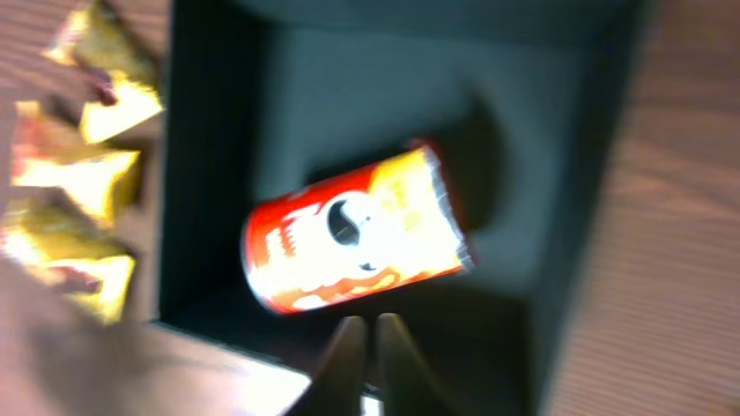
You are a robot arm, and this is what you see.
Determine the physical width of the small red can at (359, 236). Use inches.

Somewhere near 2.3in.

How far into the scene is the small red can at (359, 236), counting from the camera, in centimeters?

Close to 16.6cm.

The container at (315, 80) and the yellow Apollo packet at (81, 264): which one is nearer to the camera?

The container is closest.

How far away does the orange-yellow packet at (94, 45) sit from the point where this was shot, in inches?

9.8in, roughly.

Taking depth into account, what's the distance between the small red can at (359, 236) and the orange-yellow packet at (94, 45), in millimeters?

It's about 232mm.

